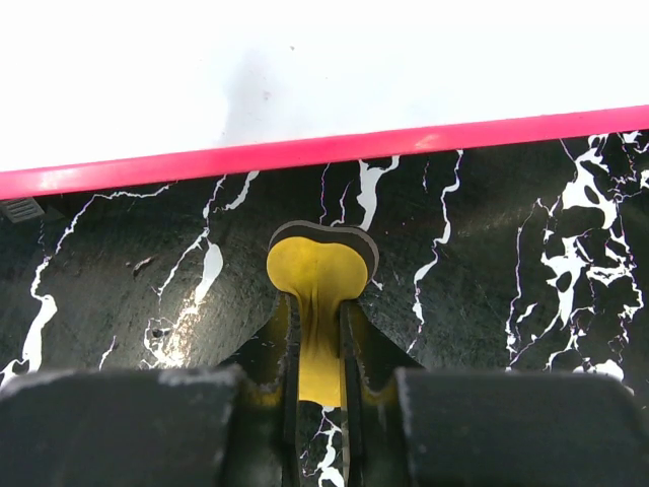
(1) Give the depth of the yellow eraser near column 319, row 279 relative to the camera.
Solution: 127 millimeters
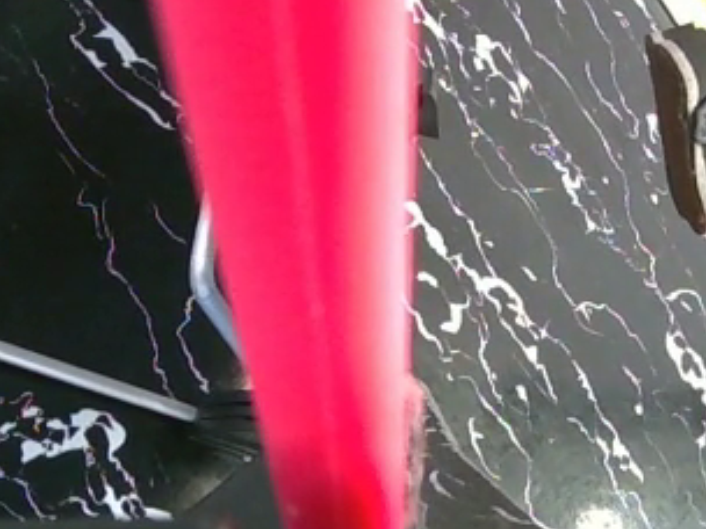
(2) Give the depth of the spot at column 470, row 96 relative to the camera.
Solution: 411 millimeters
